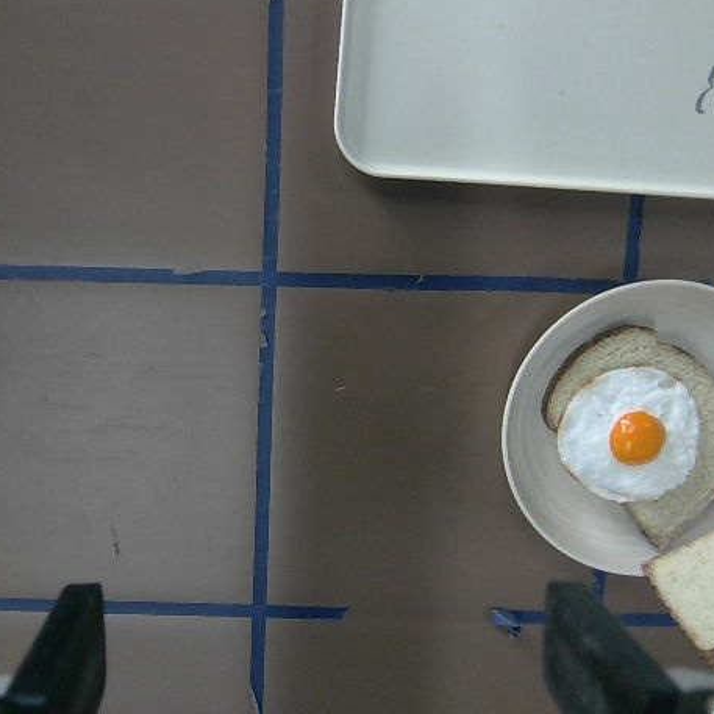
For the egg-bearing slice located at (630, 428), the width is 9.1 cm.
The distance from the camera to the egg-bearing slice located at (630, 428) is 46.5 cm.
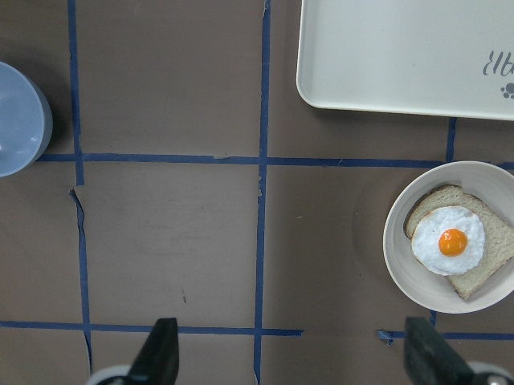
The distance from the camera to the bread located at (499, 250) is 47.7 cm.
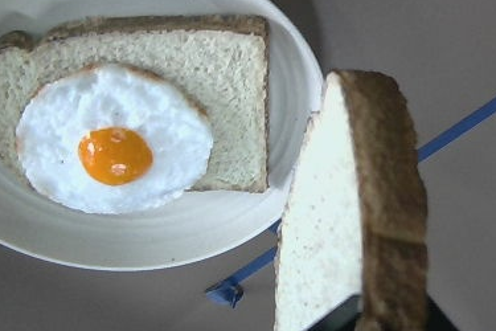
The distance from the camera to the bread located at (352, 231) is 13.9 cm.
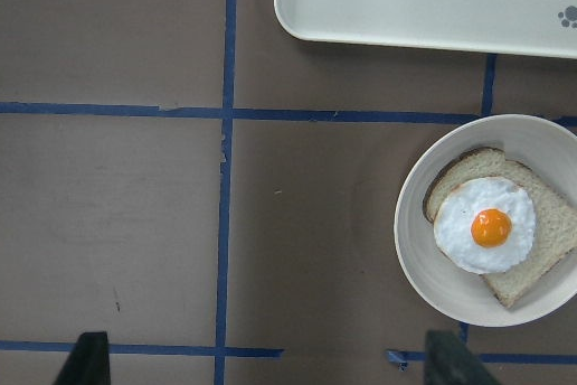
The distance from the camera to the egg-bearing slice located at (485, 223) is 46.5 cm.
